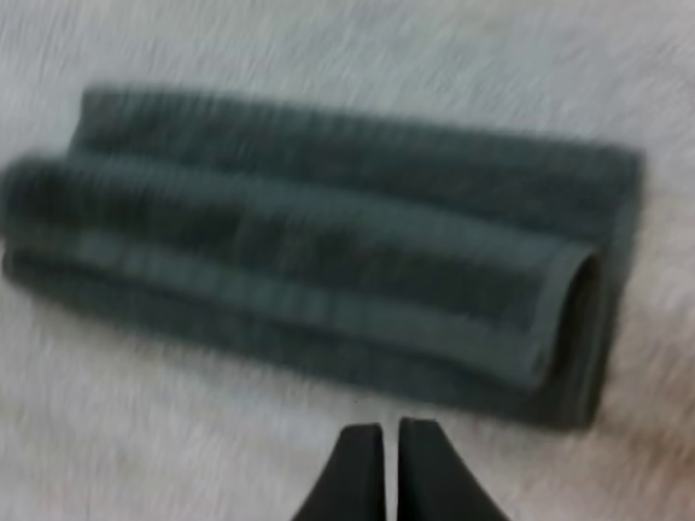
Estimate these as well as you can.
From this vantage point, how far off is point (225, 176) (cm)? Format: JSON
=> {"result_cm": 35}
What depth would a depth sensor at the camera report for point (199, 179) (cm)? Format: JSON
=> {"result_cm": 35}
need distance point (199, 179) to point (252, 463)
[cm] Format: JSON
=> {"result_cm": 13}
